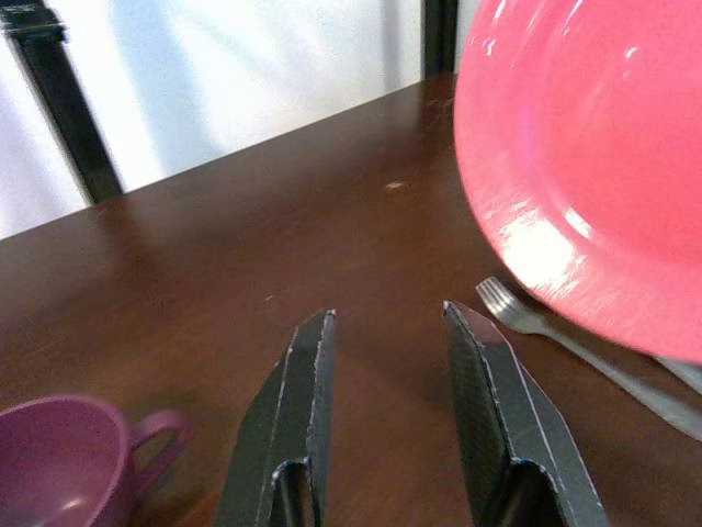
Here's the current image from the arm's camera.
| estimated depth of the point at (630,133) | 195 mm |
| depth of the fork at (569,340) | 301 mm |
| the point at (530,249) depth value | 211 mm |
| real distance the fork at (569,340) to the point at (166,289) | 321 mm |
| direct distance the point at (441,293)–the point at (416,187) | 191 mm |
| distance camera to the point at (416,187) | 510 mm |
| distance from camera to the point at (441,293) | 354 mm |
